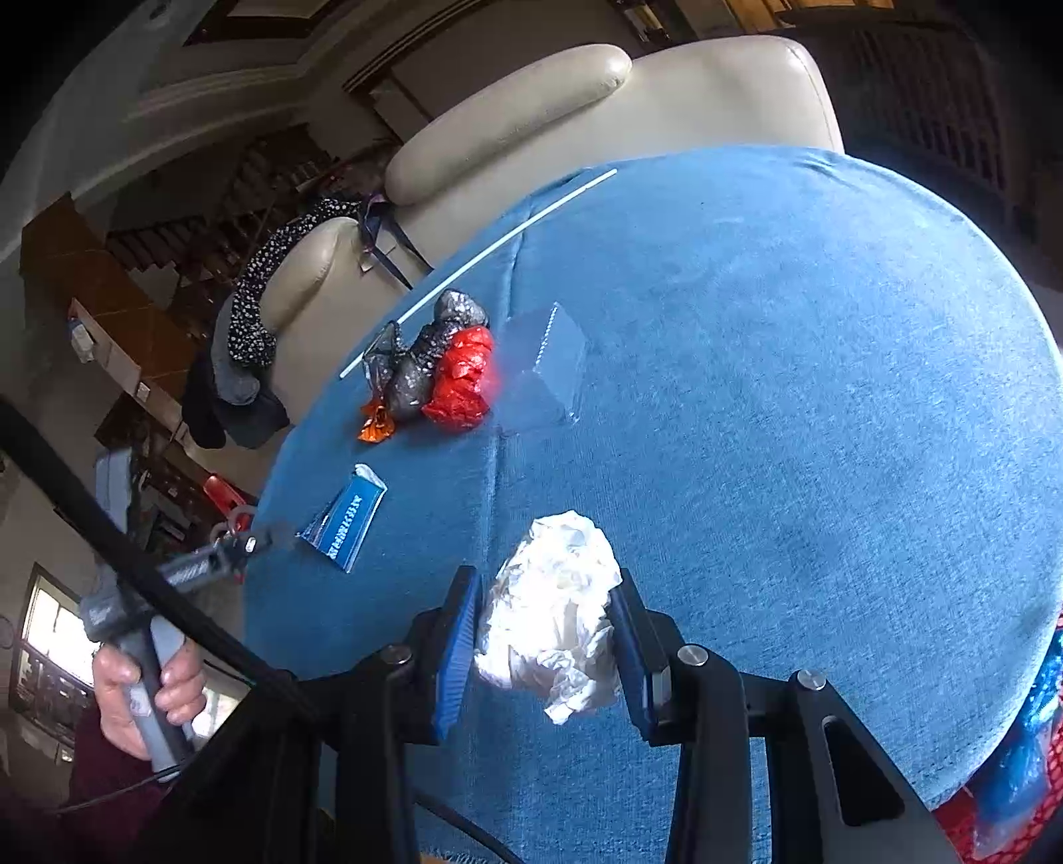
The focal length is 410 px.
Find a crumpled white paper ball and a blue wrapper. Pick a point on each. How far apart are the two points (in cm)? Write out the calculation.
Crumpled white paper ball: pixel (555, 617), depth ≈ 9.4 cm
Blue wrapper: pixel (345, 521), depth ≈ 29.5 cm
Difference across the image ≈ 15.6 cm
Depth difference = 29.5 − 9.4 = 20.1 cm
Straight-line distance = √(difference across the image² + depth difference²) = √(15.6² + 20.1²) = 25.4 cm
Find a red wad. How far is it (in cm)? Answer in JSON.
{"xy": [461, 379], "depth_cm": 27.8}
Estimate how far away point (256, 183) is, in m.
2.481
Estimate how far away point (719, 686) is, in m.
0.063
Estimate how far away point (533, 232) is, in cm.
52.6
